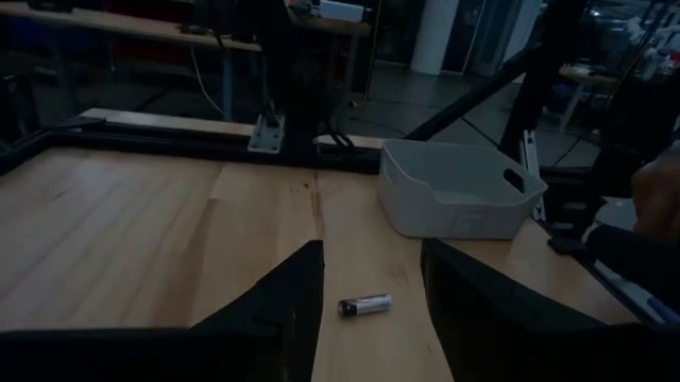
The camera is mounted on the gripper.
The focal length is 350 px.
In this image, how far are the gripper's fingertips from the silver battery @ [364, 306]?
Looks like 0.214 m.
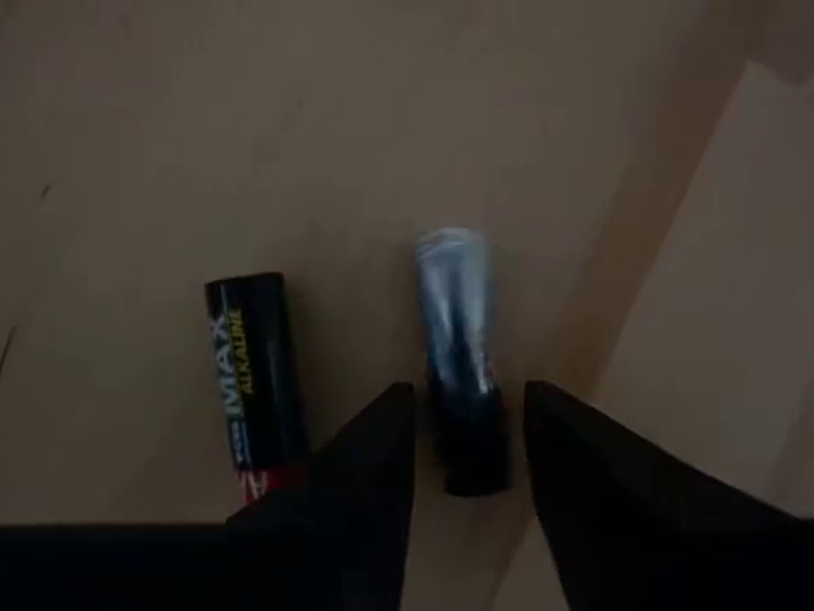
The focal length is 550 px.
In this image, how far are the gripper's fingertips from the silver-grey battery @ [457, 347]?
Looks like 0.014 m.
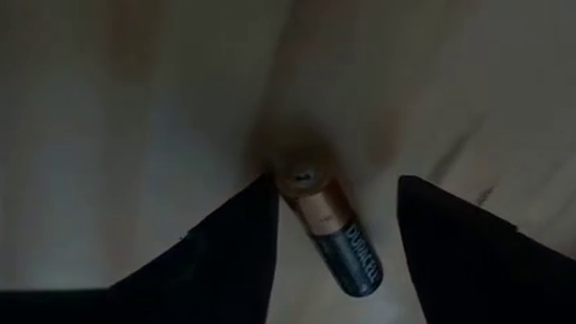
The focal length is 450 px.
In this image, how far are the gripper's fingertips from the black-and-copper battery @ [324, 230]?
Looks like 0.010 m.
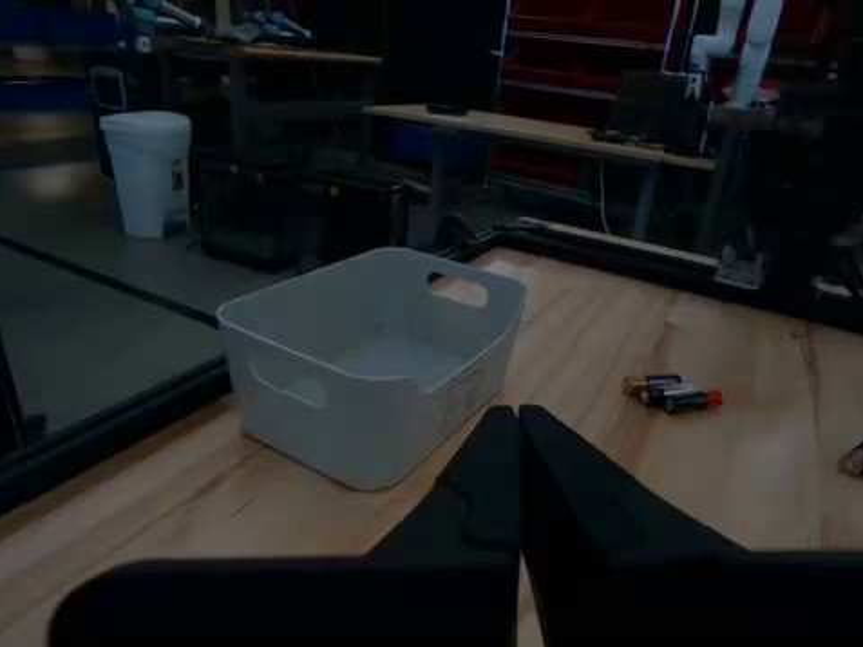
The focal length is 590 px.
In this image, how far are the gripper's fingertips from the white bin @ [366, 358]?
Looks like 0.376 m.
